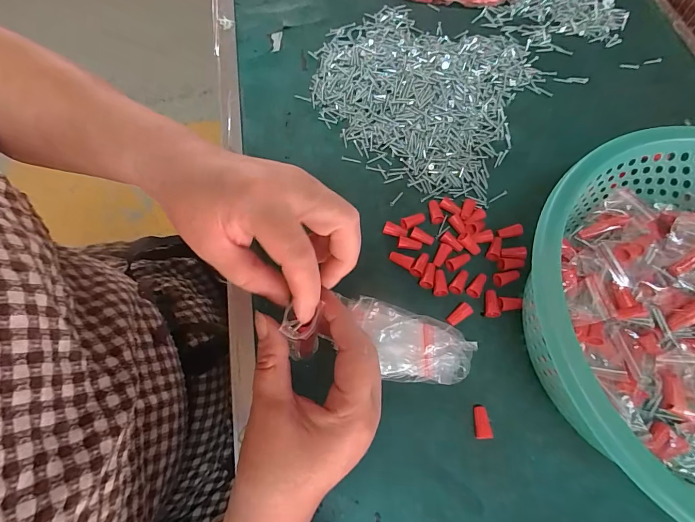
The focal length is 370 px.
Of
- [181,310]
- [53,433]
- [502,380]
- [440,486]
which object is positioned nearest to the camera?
[53,433]

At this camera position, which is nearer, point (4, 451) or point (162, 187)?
point (4, 451)

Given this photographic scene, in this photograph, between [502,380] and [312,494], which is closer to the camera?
[312,494]

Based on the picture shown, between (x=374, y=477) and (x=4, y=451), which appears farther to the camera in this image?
(x=374, y=477)

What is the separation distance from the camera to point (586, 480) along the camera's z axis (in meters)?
0.275

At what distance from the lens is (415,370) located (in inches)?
11.43

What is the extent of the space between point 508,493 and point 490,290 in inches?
6.12

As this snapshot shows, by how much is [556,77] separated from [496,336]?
0.336 metres

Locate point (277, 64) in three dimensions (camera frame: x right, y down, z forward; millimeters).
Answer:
(-84, -235, 438)

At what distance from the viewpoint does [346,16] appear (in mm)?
468

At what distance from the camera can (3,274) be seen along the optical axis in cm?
17.2

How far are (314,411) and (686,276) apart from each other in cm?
30.5

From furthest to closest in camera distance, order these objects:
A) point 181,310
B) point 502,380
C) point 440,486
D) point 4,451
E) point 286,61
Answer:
point 286,61 > point 181,310 > point 502,380 > point 440,486 > point 4,451

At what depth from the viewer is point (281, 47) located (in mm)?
453

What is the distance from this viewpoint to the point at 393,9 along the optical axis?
476 millimetres

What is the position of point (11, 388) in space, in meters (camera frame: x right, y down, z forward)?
(-0.150, 0.057, 0.163)

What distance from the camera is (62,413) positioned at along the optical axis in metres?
0.181

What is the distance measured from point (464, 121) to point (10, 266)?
391 millimetres

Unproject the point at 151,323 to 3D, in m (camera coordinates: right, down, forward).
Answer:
(-0.157, 0.050, 0.293)

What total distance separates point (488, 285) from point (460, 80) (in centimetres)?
22.9

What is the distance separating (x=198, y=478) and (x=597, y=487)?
1.095ft

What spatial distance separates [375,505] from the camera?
0.875ft

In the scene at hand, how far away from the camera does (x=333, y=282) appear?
22.3 cm
